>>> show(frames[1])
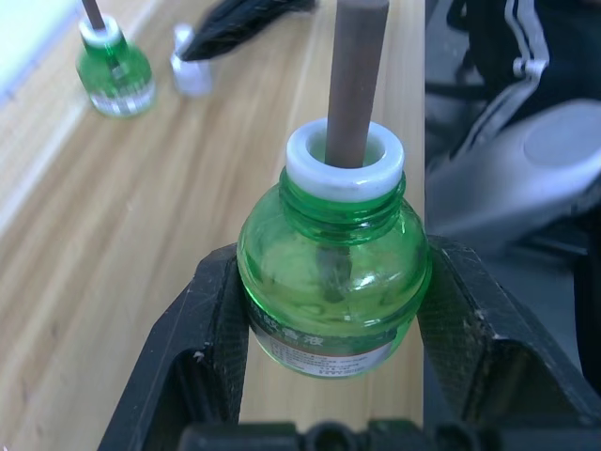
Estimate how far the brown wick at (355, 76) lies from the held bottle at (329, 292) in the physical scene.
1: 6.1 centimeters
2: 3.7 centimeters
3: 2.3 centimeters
2

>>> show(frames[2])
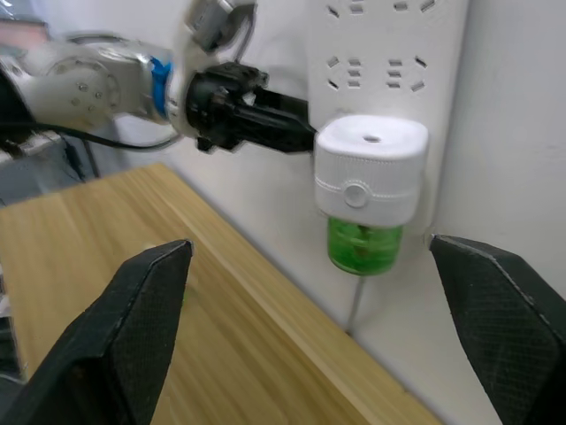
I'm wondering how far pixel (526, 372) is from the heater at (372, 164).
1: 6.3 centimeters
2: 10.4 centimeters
2

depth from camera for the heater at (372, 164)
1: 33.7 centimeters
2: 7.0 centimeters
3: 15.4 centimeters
3

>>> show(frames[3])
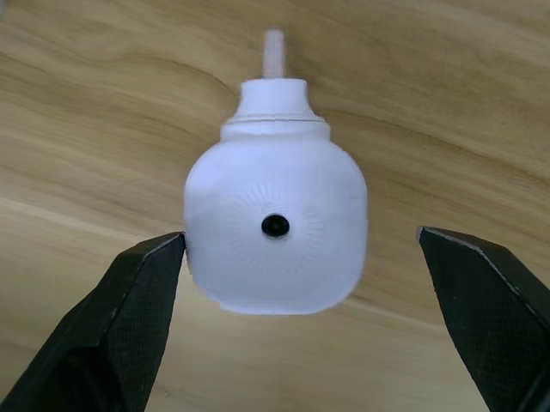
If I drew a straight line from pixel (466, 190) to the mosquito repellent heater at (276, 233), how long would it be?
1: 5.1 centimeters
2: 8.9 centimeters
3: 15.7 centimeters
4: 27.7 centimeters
2

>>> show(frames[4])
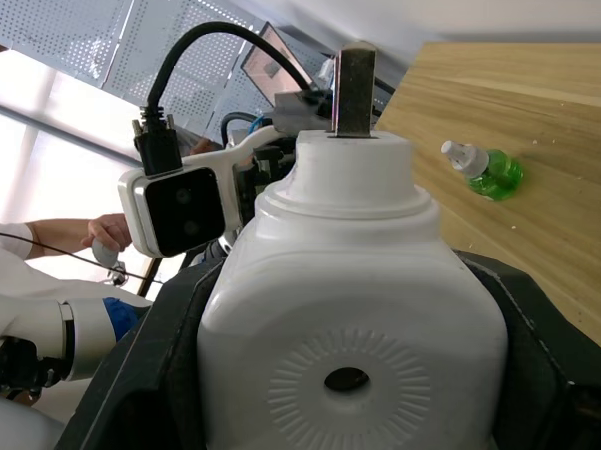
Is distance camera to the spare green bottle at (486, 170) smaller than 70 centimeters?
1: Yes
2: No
1

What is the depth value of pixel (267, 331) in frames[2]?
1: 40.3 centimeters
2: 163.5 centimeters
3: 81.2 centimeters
1

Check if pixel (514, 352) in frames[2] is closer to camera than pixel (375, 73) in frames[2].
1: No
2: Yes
2

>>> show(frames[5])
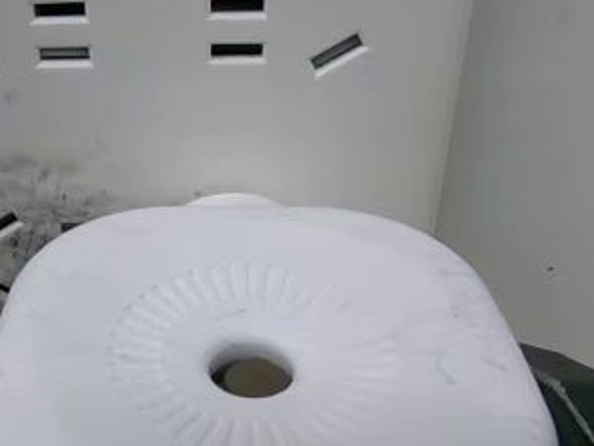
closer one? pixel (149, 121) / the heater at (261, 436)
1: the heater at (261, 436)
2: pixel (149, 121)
1

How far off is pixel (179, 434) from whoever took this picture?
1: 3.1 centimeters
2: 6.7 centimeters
2

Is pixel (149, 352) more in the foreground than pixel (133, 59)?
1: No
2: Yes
2

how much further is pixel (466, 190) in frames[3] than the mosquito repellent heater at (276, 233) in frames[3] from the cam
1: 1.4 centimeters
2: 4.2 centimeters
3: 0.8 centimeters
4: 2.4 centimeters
2

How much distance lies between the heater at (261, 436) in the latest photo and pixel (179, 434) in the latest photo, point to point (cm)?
0.7 centimeters.

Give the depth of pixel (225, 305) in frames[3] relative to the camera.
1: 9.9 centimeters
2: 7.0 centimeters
1

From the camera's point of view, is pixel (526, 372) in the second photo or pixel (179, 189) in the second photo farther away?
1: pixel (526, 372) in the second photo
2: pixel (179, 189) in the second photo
2

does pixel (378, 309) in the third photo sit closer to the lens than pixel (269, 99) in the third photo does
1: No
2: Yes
1

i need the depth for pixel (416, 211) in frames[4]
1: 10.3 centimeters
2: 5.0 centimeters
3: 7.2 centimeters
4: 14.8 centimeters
3

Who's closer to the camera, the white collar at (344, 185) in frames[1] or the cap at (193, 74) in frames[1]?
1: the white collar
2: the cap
1

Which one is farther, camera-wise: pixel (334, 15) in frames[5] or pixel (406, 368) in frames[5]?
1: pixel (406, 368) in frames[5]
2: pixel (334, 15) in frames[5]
2

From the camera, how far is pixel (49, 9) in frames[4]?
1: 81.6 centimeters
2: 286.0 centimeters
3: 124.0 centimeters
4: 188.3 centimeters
3

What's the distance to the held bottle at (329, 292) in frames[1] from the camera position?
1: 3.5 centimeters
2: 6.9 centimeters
2

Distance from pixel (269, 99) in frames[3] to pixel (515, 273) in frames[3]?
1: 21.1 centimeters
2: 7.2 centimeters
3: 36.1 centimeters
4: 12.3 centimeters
2

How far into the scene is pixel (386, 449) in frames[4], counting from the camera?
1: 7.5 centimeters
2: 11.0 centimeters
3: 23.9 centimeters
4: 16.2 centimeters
1

